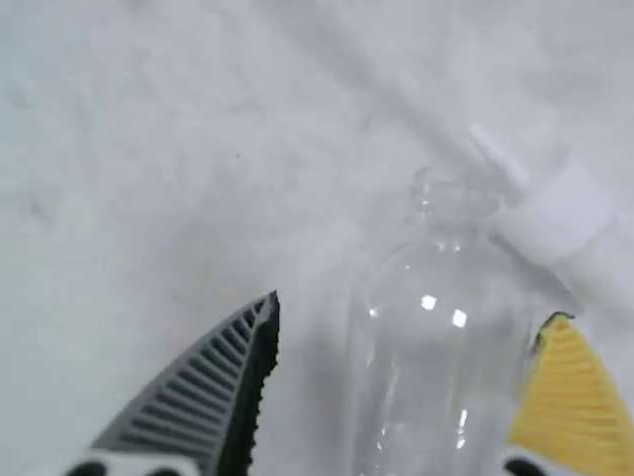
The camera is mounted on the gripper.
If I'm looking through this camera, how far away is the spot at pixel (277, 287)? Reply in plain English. Its depth is about 157 millimetres.
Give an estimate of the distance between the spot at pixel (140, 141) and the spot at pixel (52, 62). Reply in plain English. It comes to 43 millimetres.
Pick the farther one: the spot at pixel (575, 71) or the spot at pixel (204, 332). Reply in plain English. It would be the spot at pixel (204, 332).
